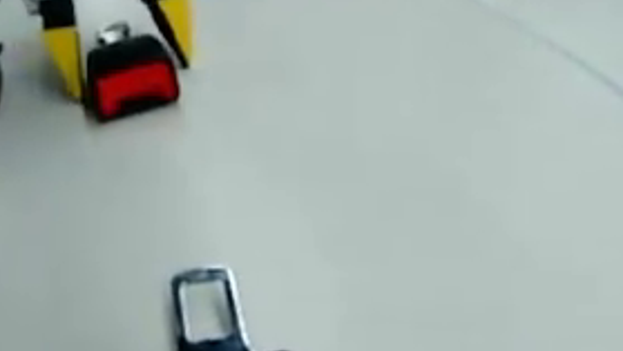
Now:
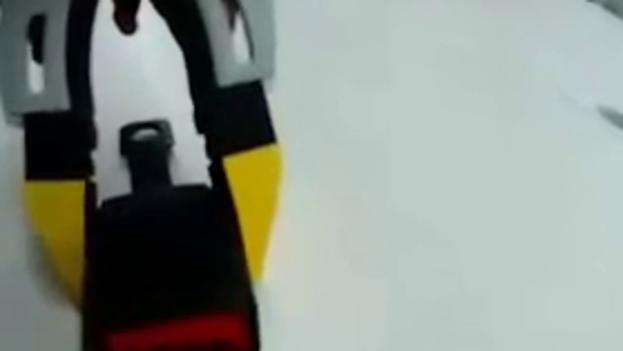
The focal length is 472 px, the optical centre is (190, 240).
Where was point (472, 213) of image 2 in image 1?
[324, 33]
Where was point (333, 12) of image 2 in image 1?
out of view
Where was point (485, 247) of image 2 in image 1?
[330, 45]
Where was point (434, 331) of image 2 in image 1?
[287, 77]
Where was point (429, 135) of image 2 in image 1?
[303, 3]
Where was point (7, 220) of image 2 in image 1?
[29, 77]
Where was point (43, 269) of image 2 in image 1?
[55, 89]
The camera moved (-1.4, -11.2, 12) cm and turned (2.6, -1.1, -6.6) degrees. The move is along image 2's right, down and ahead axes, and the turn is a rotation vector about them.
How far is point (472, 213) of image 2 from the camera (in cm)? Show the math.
In image 1: (324, 33)
Lens distortion: too large to triangulate
Depth by eye ≈ 19.5 cm
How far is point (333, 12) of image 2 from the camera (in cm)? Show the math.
In image 1: out of view, so can't triangulate
Depth by eye ≈ 42.0 cm
